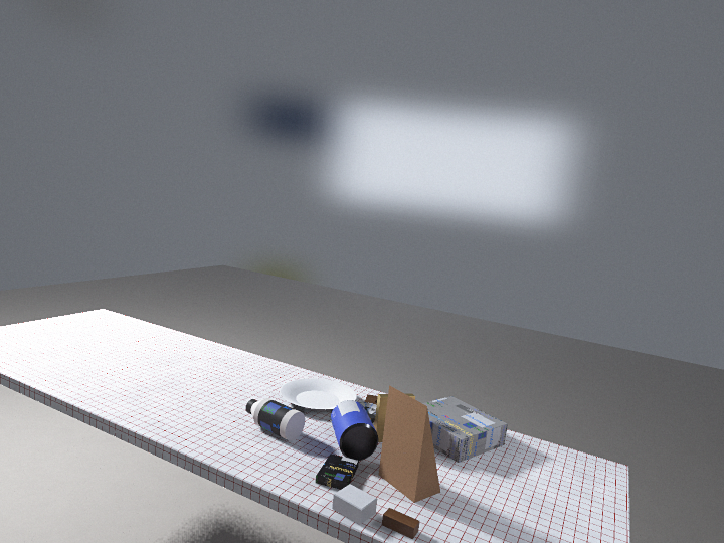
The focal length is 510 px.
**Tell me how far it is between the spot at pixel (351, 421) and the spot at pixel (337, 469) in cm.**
9.1 cm

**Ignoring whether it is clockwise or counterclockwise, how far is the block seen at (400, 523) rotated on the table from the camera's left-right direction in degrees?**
30 degrees

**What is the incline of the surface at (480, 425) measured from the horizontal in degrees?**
0 degrees

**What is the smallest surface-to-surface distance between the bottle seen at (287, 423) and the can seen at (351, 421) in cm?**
5.2 cm

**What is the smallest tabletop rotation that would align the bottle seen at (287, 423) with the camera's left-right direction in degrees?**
35 degrees

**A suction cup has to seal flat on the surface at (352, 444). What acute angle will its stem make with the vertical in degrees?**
90 degrees

